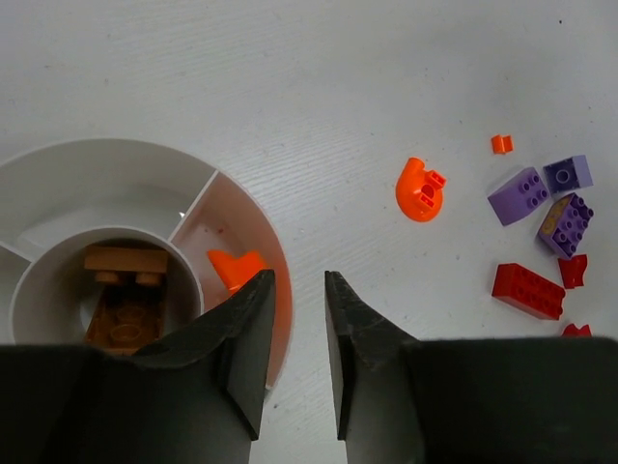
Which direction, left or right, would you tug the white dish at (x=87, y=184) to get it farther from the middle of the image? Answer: Left.
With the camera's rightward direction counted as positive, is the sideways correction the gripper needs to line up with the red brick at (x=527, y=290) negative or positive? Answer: Positive.
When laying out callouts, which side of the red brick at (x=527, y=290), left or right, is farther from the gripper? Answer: Right.
